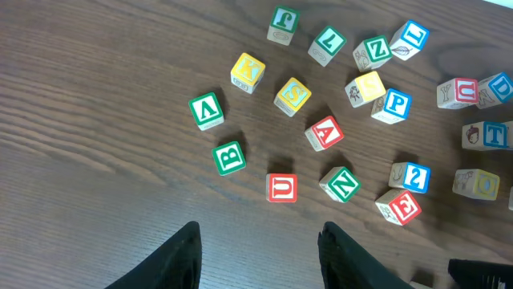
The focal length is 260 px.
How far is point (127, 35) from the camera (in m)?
0.319
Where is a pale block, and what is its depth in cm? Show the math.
Pixel: (457, 91)
Opposite edges: (457, 78), (457, 108)
Span in the image = 108 - 78 = 30 px
Physical span: about 3.8 cm
Depth = focal length * physical span / span in the image = 260 * 3.8 / 30 = 32.9 cm
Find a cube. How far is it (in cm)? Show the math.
Pixel: (248, 68)
Opposite edges: (239, 86), (256, 59)
Span in the image = sqrt((256 - 239)^2 + (86 - 59)^2) = 32 px
Physical span: about 3.7 cm
Depth = focal length * physical span / span in the image = 260 * 3.7 / 32 = 30.1 cm
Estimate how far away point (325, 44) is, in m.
0.306
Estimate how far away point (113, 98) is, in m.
0.308
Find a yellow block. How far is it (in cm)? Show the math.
Pixel: (294, 93)
Opposite edges: (285, 86), (304, 103)
Span in the image = sqrt((304 - 285)^2 + (103 - 86)^2) = 25 px
Physical span: about 2.9 cm
Depth = focal length * physical span / span in the image = 260 * 2.9 / 25 = 30.2 cm
